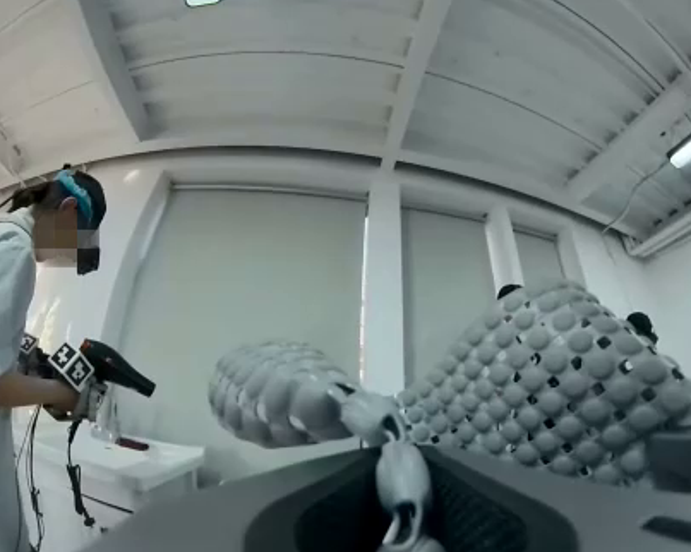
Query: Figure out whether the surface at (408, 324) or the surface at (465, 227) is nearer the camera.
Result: the surface at (408, 324)
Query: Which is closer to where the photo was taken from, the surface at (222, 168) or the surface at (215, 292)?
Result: the surface at (215, 292)
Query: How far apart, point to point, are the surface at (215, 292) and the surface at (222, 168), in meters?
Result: 0.90 m
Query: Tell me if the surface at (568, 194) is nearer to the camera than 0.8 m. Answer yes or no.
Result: no
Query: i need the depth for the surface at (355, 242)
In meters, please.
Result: 1.82 m
